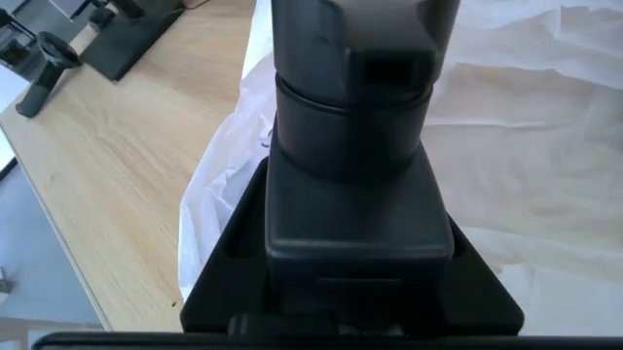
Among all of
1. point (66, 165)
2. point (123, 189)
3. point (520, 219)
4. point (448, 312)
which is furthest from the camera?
point (66, 165)

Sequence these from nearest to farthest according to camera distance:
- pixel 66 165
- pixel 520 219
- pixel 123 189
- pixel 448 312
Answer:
pixel 448 312 < pixel 520 219 < pixel 123 189 < pixel 66 165

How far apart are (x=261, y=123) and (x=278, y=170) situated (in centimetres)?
12.9

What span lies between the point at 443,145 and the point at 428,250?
157mm

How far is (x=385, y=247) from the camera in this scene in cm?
6.5

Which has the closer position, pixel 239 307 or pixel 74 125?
pixel 239 307

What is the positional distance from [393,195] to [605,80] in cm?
17.1

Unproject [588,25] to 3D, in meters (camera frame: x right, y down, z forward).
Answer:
(0.140, -0.075, 0.159)

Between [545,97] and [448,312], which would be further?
[545,97]

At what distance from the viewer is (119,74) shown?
19.92 inches

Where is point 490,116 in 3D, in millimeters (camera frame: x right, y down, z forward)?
(112, -36, 198)

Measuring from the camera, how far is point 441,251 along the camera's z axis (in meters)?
0.064

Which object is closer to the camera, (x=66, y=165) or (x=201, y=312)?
(x=201, y=312)

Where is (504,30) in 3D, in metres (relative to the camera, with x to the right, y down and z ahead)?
(0.111, -0.082, 0.181)

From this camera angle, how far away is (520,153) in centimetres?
18.3

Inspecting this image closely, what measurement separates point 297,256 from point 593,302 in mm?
154

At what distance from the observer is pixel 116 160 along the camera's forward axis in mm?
390

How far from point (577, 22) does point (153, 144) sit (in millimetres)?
385

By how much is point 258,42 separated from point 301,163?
13.7 cm

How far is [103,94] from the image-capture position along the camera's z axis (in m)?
0.511

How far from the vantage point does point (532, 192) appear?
0.171 meters

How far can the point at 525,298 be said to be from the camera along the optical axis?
0.151 meters

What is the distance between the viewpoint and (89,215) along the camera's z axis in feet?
1.171
